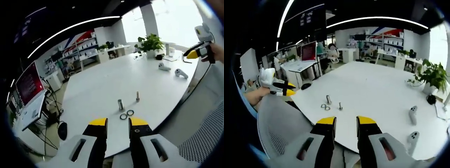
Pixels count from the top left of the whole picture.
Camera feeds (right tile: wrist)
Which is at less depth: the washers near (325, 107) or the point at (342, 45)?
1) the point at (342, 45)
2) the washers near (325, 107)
2
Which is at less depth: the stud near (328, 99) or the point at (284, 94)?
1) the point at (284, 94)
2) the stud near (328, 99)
1
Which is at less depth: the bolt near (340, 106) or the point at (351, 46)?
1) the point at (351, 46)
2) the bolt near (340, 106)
2
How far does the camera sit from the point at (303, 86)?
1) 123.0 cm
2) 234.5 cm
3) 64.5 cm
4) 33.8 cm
3
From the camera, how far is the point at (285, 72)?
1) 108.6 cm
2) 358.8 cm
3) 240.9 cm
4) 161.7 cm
4
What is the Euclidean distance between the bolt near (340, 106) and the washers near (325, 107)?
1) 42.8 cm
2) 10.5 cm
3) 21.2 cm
2
